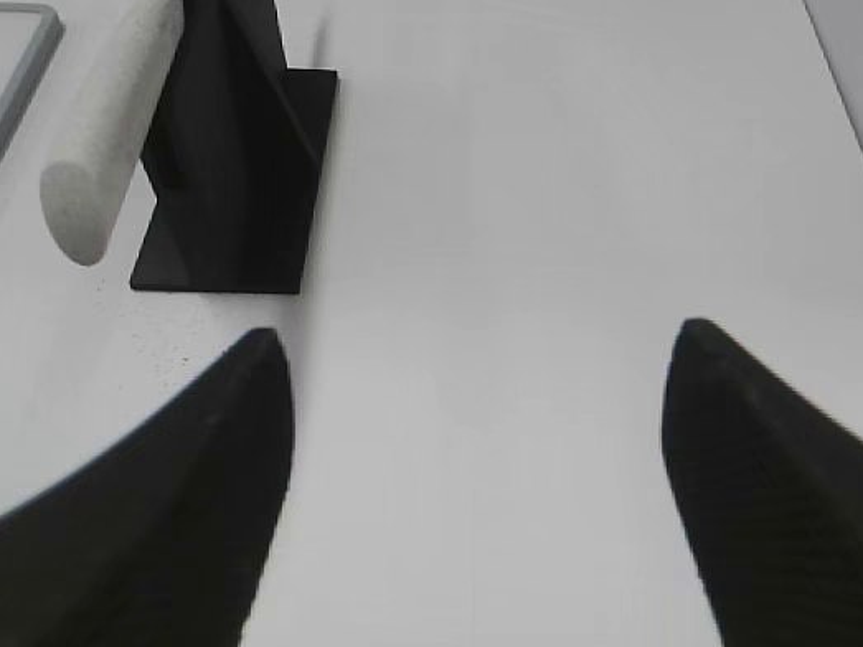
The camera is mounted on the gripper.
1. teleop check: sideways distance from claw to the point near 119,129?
left: 11.0 cm
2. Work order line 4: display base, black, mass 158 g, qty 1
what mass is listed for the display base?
The listed mass is 158 g.
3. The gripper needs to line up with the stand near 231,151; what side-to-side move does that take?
left: 10.8 cm
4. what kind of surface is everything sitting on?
A plain, smooth white or light grey surface.
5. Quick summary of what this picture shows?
It's a gripper's view of a mostly bare pale work surface, with a black stand and a light-coloured rounded bar off to the upper left.
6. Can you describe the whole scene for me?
A black stand with a flat rectangular base sits at the upper left, with a pale, rounded bar angled in front of it. Two dark, blurry gripper fingers come in from the lower left and lower right. The rest of the view is mostly an empty whitish surface, with a grey-edged item partly visible in the top left corner.
